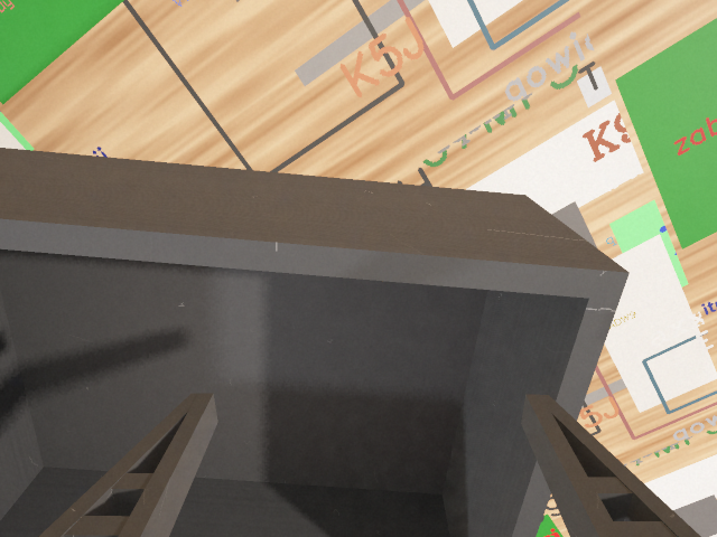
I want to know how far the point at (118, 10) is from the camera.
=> approx. 5.2 inches
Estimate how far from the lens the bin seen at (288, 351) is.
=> approx. 6.9 inches
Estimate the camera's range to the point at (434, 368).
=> approx. 7.0 inches
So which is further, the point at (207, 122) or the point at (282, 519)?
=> the point at (282, 519)
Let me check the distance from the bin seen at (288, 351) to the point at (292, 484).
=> approx. 2.7 inches
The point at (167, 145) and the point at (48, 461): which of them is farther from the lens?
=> the point at (48, 461)
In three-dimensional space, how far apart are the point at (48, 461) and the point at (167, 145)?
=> approx. 5.9 inches
